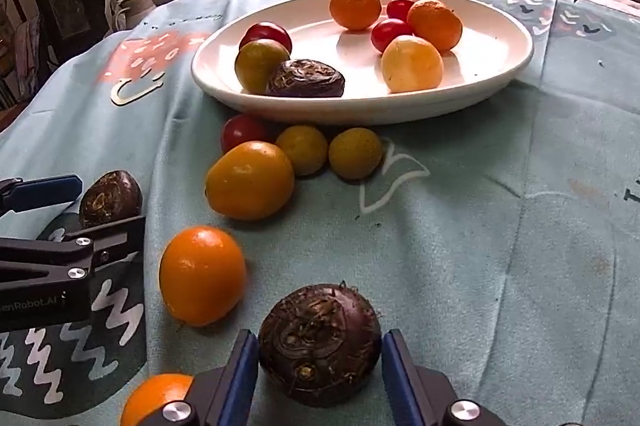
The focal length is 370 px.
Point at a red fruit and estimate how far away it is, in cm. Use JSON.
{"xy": [387, 30], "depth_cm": 24.1}
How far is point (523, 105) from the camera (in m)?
0.20
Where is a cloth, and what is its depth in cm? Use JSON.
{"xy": [589, 243], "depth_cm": 13.2}
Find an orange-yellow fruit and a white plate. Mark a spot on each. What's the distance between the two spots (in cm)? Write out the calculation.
Orange-yellow fruit: at (201, 265), depth ≈ 13.2 cm
White plate: at (495, 49), depth ≈ 23.6 cm
Gap in the image plane ≈ 23.7 cm
Depth gap = 23.6 − 13.2 = 10.4 cm
Total distance = √(gap in the image plane² + depth gap²) = √(23.7² + 10.4²) = 25.9 cm
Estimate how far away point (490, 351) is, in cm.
11.7
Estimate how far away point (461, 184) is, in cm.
16.7
